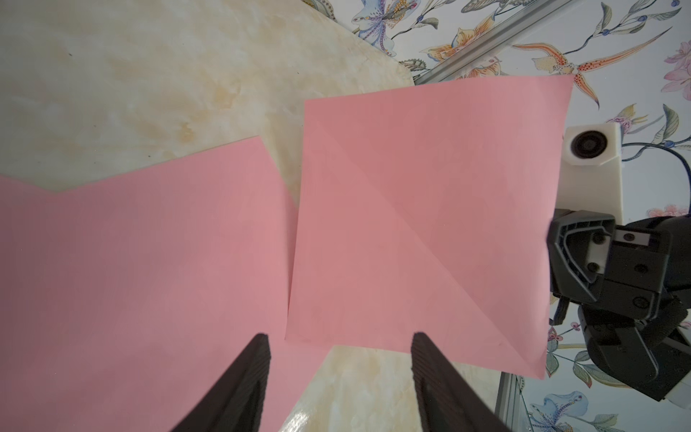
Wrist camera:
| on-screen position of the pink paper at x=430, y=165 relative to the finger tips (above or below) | Above. |
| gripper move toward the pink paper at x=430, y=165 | 6cm to the right / 4cm up / 10cm forward. |
